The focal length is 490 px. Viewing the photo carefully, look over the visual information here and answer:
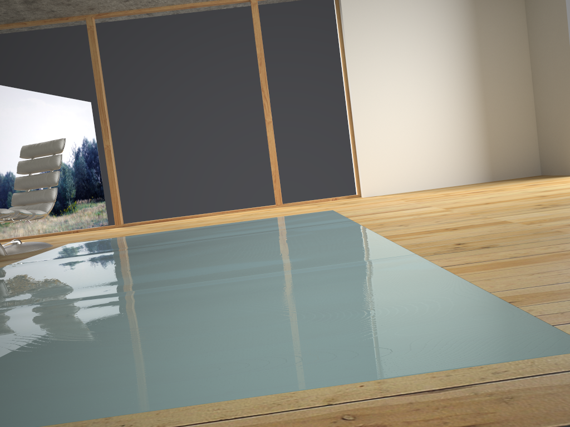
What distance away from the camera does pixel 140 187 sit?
574 centimetres

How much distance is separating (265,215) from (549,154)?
10.8 ft

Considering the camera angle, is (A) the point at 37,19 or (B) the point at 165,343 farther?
(A) the point at 37,19

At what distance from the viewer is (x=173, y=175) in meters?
5.75

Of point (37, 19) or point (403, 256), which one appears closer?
point (403, 256)

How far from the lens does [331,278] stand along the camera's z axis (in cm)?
177

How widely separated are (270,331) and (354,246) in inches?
48.2

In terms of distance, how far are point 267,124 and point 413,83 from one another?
5.70ft

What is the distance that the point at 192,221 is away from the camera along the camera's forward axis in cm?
536

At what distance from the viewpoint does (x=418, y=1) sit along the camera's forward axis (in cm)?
561

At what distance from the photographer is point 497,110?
5706 millimetres

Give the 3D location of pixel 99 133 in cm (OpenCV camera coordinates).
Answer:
(-214, -75, 569)

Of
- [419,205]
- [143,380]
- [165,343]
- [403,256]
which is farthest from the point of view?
[419,205]

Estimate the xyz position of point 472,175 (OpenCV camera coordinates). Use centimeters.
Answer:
(218, -26, 573)

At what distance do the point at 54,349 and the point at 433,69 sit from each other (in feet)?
17.3

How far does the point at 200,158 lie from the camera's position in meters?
5.75

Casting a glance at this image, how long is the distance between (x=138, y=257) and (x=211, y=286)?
123cm

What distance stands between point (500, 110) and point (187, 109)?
361 cm

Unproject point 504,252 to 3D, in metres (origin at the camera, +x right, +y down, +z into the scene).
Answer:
(0.83, 0.20, 1.87)

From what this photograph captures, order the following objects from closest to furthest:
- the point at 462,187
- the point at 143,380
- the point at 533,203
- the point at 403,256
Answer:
the point at 143,380 → the point at 403,256 → the point at 533,203 → the point at 462,187

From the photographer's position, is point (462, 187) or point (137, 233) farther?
point (462, 187)

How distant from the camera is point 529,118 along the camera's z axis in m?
5.72

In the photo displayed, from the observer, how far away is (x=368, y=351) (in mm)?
1049
